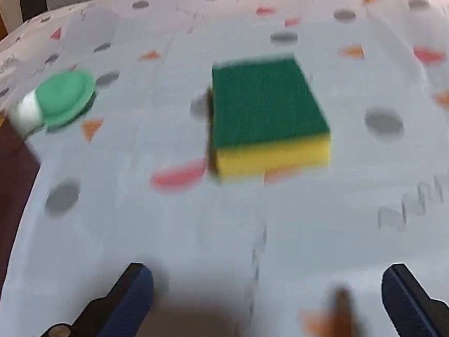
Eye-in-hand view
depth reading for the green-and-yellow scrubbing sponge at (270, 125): 0.190 meters
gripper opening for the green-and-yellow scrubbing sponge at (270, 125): 0.067 meters
